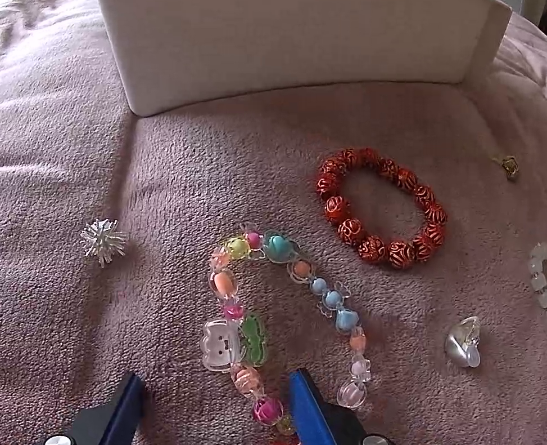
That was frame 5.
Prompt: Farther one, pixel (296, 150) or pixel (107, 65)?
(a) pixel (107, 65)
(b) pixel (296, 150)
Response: a

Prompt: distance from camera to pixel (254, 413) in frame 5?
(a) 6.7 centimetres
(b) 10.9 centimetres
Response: b

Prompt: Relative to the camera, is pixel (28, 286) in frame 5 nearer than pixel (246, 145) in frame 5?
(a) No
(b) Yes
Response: b

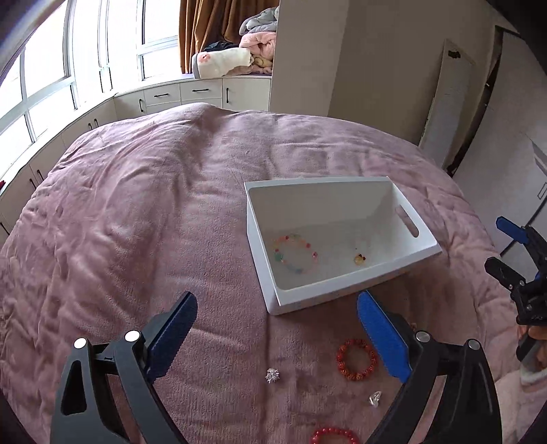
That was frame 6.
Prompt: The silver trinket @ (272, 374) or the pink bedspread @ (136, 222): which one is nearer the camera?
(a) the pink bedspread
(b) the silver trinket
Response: b

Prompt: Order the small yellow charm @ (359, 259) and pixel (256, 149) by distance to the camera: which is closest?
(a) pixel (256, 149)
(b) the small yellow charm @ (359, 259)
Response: b

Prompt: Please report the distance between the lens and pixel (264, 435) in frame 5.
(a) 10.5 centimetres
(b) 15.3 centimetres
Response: a

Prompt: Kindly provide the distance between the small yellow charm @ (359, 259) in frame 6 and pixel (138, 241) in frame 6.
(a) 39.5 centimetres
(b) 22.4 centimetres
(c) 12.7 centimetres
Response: a

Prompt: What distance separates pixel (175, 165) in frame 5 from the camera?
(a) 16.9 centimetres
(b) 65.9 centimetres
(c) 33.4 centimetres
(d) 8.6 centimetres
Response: a

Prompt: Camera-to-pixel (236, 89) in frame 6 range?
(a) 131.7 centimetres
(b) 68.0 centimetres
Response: a

